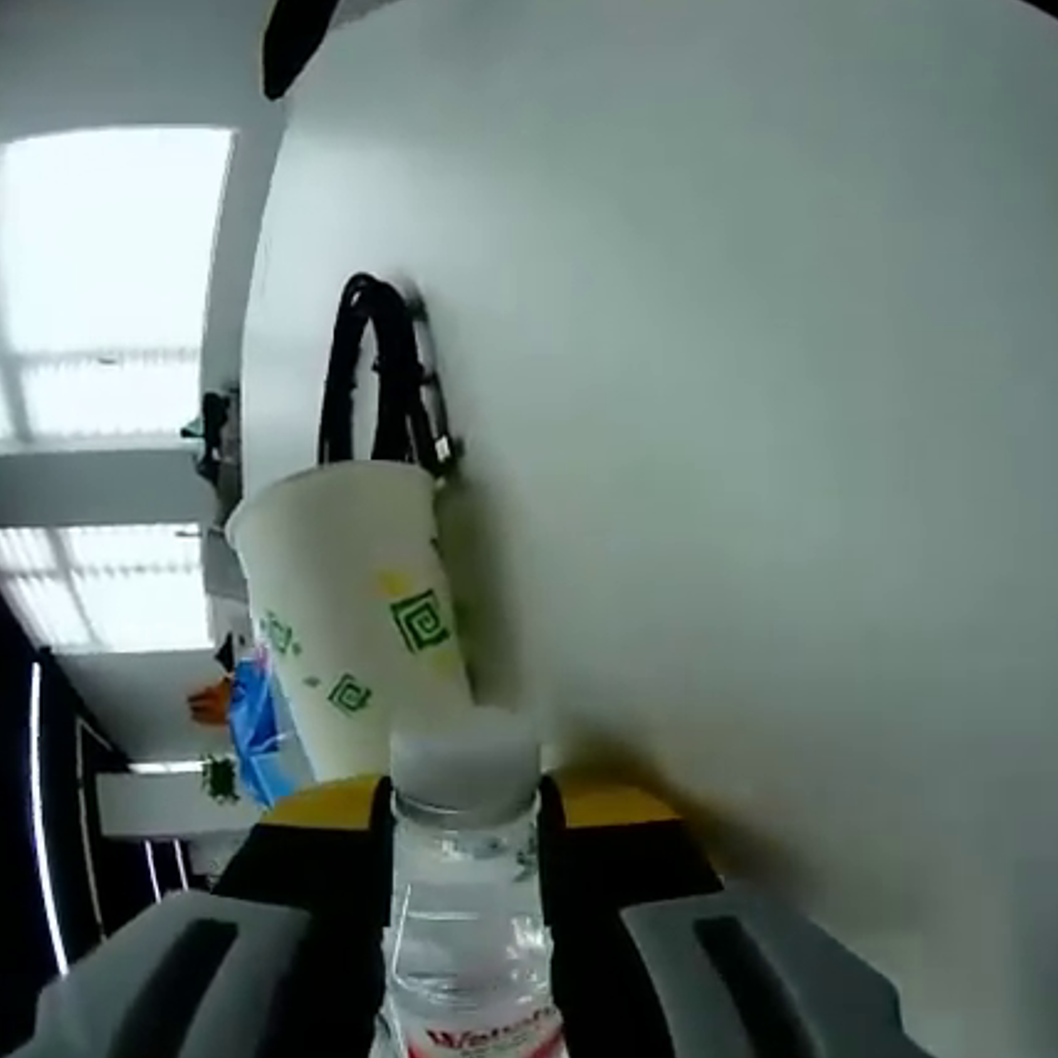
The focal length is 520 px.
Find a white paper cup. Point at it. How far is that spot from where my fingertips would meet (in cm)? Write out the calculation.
Where the fingertips would meet: pixel (469, 729), depth ≈ 12.4 cm
White paper cup: pixel (352, 604), depth ≈ 13.7 cm
Forward = object depth - fingertip depth = 13.7 - 12.4 = 1.3 cm
Right of the fingertips ≈ -3.2 cm
Down from the fingertips ≈ -3.0 cm
Straight-line distance = √(forward² + right² + down²) = √(1.3² + (-3.2)² + (-3.0)²) = 4.6 cm
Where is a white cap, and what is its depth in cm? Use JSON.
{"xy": [468, 770], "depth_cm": 10.4}
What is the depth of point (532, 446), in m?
0.146
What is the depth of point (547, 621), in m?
0.140
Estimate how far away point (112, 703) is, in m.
4.126
